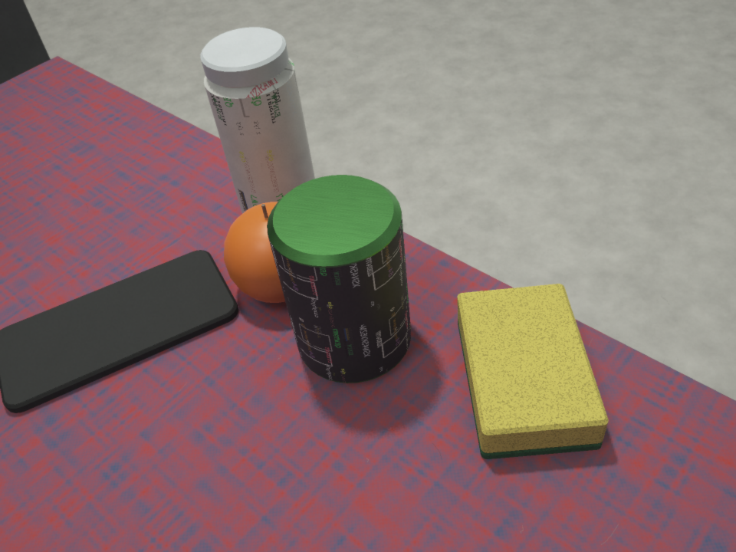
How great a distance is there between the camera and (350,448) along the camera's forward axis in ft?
1.32

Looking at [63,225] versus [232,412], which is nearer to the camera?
[232,412]

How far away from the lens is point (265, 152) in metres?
0.48

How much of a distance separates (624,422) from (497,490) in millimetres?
85

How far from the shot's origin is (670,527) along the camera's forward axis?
35.4 cm

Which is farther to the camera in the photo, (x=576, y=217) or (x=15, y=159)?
(x=576, y=217)

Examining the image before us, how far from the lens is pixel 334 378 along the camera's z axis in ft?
1.41

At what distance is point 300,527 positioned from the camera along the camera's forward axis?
1.221 ft

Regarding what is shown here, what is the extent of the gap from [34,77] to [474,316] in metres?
0.58

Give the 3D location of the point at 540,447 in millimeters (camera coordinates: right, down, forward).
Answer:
(94, 93, 381)

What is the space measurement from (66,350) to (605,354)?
348 mm

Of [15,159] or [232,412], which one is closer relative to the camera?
[232,412]

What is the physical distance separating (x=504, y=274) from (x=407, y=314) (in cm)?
96.6

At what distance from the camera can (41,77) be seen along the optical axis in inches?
29.47

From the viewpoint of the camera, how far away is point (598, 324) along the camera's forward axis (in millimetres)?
1254

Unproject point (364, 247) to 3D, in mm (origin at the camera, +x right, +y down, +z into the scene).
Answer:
(-2, -15, 358)

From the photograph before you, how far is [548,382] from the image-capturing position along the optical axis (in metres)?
0.39
